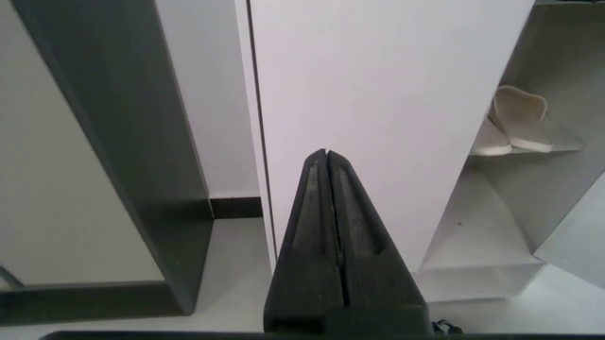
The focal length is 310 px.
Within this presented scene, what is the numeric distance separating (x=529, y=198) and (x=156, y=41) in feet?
2.22

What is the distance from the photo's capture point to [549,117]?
0.50m

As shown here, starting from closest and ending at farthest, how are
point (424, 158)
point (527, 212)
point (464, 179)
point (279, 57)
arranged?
point (279, 57) → point (424, 158) → point (527, 212) → point (464, 179)

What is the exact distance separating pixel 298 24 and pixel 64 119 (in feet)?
0.81

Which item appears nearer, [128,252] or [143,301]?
[128,252]

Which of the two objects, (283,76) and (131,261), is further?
(131,261)

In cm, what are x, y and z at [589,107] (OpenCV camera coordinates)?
(40.6, -9.4, 43.4)

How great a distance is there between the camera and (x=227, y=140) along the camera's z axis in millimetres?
652

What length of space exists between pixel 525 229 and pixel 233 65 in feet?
1.96

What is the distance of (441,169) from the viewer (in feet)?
1.22

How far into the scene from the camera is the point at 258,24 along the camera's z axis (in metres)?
0.26

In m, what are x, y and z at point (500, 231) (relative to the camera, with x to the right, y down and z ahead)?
(0.373, 0.106, 0.575)

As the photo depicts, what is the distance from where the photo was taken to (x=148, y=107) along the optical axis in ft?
1.47

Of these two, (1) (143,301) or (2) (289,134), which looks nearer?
(2) (289,134)

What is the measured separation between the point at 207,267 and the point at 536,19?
0.78 m

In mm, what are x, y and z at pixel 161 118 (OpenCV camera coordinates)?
(-216, -88, 490)

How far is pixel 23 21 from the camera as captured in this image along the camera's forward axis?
0.25m

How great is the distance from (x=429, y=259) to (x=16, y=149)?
0.59m

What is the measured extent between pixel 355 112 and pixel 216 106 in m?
0.36

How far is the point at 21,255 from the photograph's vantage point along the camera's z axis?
45.6 cm

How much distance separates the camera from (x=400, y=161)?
1.190ft

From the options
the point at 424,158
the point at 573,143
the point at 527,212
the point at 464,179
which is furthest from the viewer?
the point at 464,179

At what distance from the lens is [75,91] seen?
30.0cm
